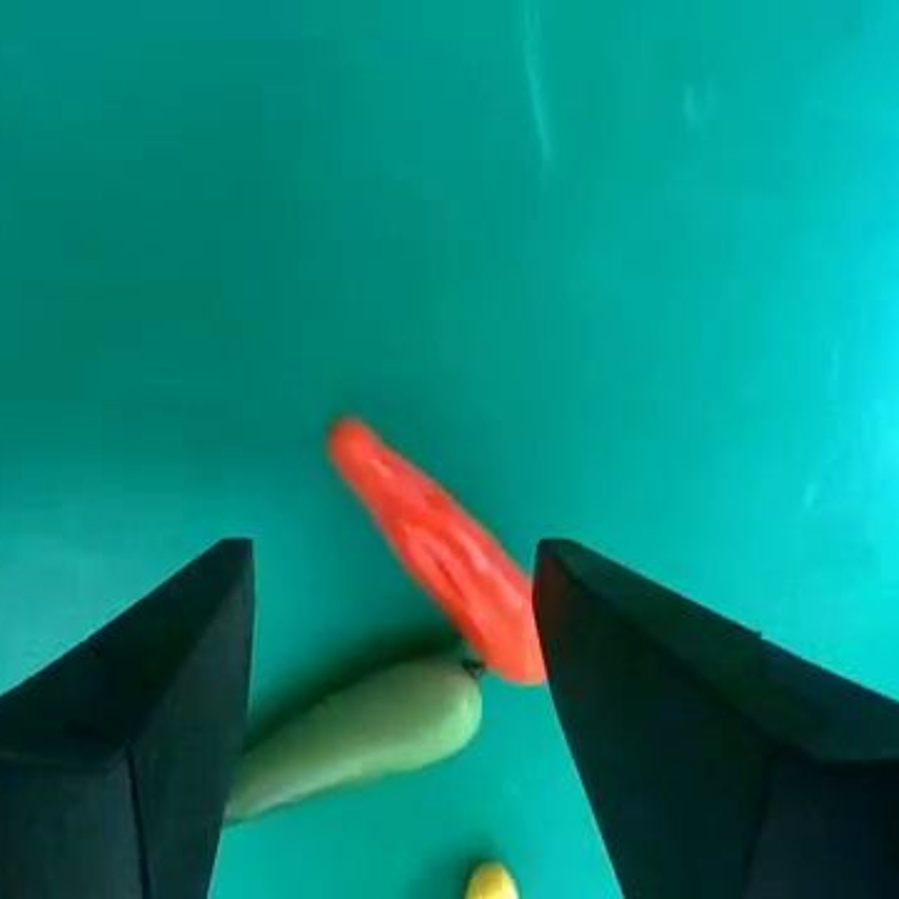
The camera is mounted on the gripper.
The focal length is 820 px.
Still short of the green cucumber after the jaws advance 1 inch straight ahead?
No

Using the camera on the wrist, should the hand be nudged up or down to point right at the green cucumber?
Down

